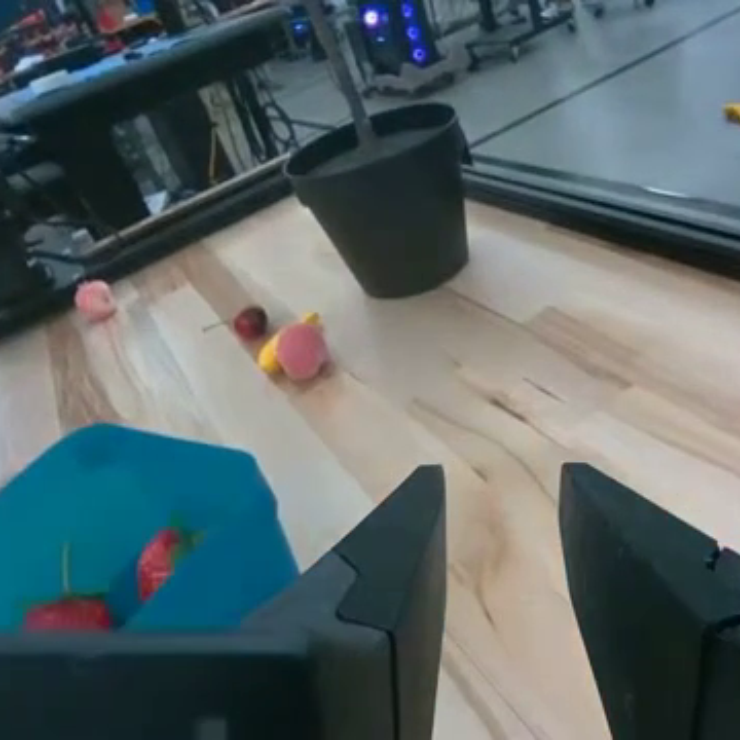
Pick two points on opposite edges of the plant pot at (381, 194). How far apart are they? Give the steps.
Actual span ≈ 9.5 cm
Opposite edges: (324, 230), (462, 180)
Span in the image = sqrt((462 - 324)^2 + (230 - 180)^2) = 147 px
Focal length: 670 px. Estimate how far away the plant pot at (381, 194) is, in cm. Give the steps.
Depth = focal length * actual span / span in the image = 670 * 9.5 / 147 = 43.3 cm
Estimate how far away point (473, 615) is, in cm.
24.8
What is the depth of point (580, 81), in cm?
371.8
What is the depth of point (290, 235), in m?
0.627
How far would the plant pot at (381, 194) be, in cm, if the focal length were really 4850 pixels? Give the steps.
Depth = focal length * actual span / span in the image = 4850 * 9.5 / 147 = 313.4 cm
